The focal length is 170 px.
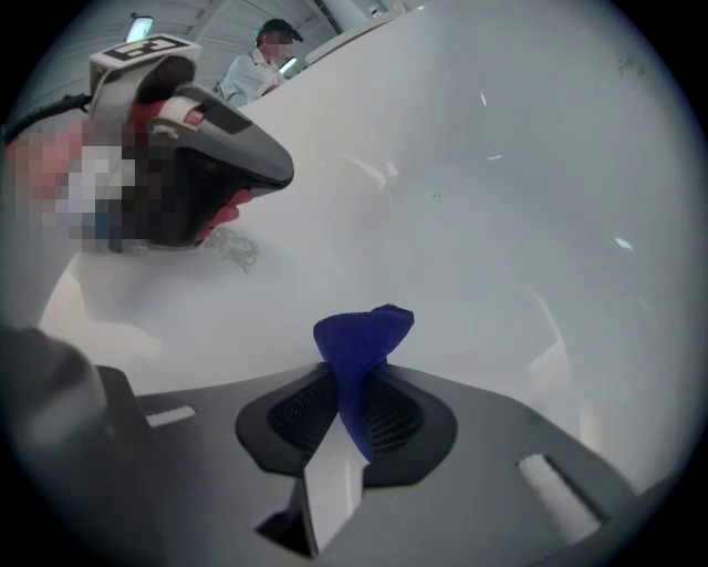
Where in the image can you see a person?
(262, 55)

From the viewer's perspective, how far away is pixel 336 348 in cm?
9.5

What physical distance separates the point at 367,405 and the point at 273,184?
16.9 cm

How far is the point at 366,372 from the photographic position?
0.092 m

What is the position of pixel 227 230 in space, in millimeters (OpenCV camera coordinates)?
(-175, -69, 193)

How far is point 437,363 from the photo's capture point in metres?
0.173

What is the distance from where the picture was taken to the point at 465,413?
46 millimetres

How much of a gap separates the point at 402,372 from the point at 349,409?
0.046 metres

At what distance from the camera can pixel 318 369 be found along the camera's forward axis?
9.0cm

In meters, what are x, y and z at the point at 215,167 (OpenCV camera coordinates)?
(-0.086, -0.070, 0.074)

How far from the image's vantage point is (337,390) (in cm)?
9.5

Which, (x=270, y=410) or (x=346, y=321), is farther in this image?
(x=346, y=321)

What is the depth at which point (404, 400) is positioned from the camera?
65 mm

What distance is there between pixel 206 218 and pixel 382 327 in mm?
141

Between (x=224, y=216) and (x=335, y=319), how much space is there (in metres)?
0.111

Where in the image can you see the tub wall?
(532, 187)

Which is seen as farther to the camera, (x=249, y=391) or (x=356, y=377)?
(x=356, y=377)

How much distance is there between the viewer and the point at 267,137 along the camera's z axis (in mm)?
85
